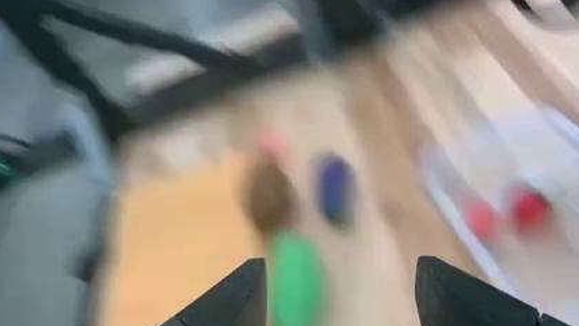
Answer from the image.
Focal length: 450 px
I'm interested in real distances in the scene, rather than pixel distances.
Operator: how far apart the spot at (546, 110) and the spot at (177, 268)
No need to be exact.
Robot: 40 centimetres.
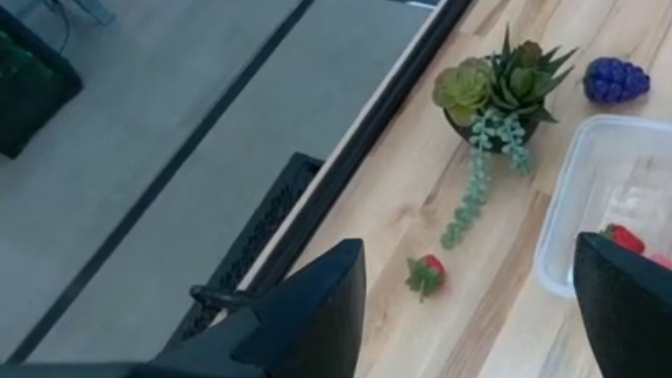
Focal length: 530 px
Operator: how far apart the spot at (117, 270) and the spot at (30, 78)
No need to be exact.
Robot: 113 centimetres.
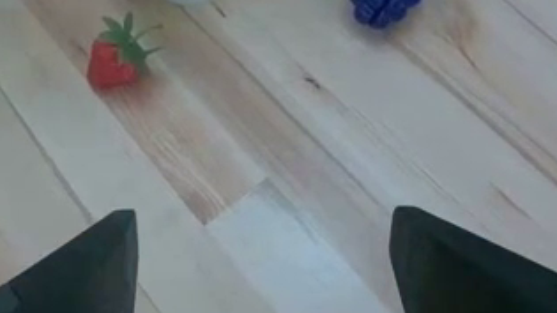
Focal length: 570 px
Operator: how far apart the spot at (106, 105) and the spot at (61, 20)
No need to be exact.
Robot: 7 centimetres.
